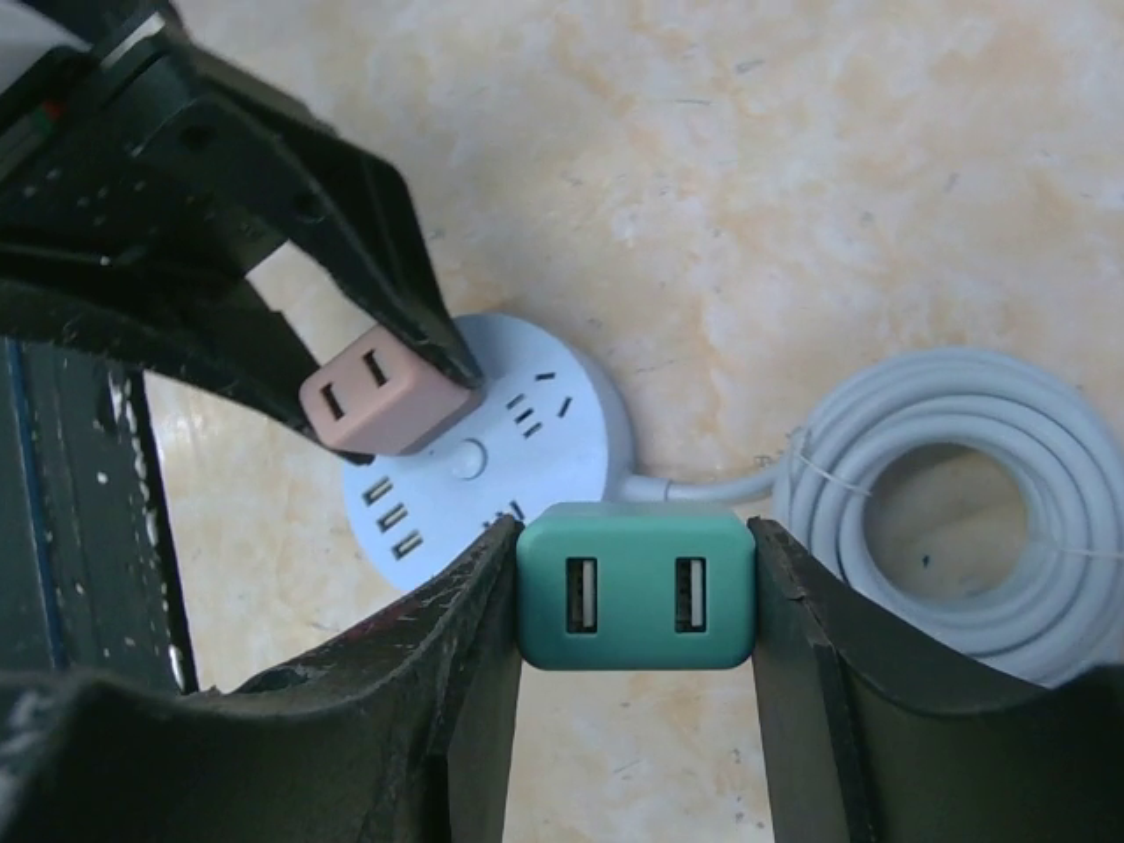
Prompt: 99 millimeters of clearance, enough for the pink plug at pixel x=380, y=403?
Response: Yes.

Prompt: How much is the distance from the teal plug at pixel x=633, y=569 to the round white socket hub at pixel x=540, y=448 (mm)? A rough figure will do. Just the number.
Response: 148

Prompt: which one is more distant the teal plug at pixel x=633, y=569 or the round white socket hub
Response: round white socket hub

